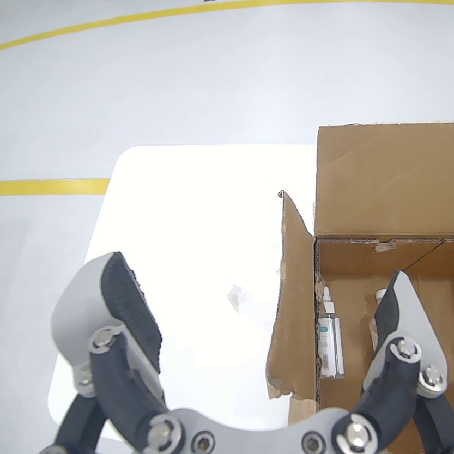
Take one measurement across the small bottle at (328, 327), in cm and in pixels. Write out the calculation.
Real span ~ 14.4 cm
Opposite edges: (325, 286), (332, 378)
Span in the image = sqrt((332 - 325)**2 + (378 - 286)**2) = 92 px
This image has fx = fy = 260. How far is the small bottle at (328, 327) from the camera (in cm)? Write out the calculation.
Depth = focal length * real span / span in the image = 260 * 14.4 / 92 = 40.7 cm
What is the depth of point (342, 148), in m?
0.271
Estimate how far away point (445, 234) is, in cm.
29.8
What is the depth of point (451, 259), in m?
0.363
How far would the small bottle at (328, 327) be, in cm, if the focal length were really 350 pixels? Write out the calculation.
Depth = focal length * real span / span in the image = 350 * 14.4 / 92 = 54.8 cm
